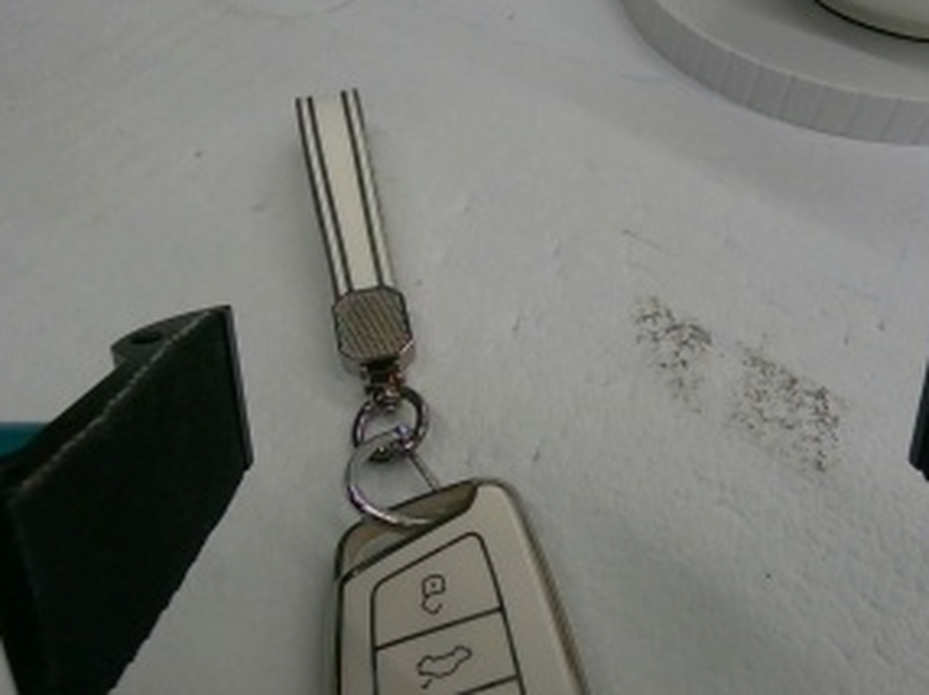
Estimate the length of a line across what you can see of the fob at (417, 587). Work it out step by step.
True size ~ 3.4 cm
Edge pixels: (339, 587), (550, 587)
Size in the image = 550 - 339 = 211 px
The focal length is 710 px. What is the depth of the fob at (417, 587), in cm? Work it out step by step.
Depth = focal length * true size / size in the image = 710 * 3.4 / 211 = 11.4 cm
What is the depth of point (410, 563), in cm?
11.5
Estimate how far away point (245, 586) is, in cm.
12.7
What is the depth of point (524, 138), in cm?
20.9
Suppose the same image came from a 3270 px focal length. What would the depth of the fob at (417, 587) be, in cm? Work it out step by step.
Depth = focal length * true size / size in the image = 3270 * 3.4 / 211 = 52.7 cm
